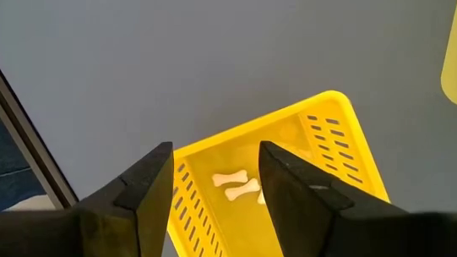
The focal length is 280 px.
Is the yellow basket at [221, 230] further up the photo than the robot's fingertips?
no
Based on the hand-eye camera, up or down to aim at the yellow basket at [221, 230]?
down
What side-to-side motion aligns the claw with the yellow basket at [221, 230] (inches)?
0.4 inches right
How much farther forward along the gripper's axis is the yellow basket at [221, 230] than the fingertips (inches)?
around 2.7 inches
